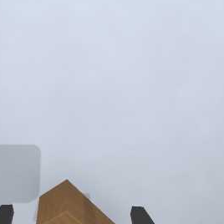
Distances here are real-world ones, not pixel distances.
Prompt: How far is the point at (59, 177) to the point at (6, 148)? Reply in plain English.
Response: The straight-line distance between the point at (59, 177) and the point at (6, 148) is 6.5 cm.

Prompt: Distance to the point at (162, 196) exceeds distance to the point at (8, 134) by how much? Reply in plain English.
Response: Seen from the camera, the point at (162, 196) lies further off than the point at (8, 134) by about 6.1 cm.

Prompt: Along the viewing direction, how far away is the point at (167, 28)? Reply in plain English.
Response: In camera coordinates, the point at (167, 28) has a depth of 22.1 cm.

